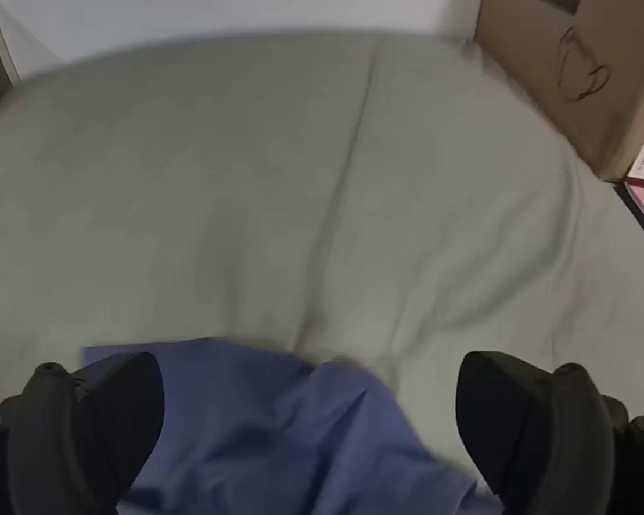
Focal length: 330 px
<question>Give me the range from the camera to point (431, 224).</question>
<answer>302 millimetres.</answer>
<question>Which of point (270, 242) and point (37, 168) is at the greater distance from the camera?</question>
<answer>Point (37, 168).</answer>
<question>Guess how far point (416, 446) is from the lens.</question>
<answer>192 millimetres.</answer>
<question>What's the depth to point (546, 173)?</question>
<answer>358 millimetres.</answer>
<question>Between point (416, 446) and point (378, 310), how far is it?</question>
<answer>104 millimetres.</answer>
